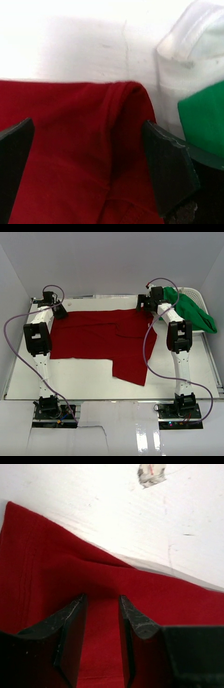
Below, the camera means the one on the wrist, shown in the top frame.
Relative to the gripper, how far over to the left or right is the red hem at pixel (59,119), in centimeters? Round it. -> Left by 2 cm
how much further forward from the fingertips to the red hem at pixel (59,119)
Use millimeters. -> 10 mm
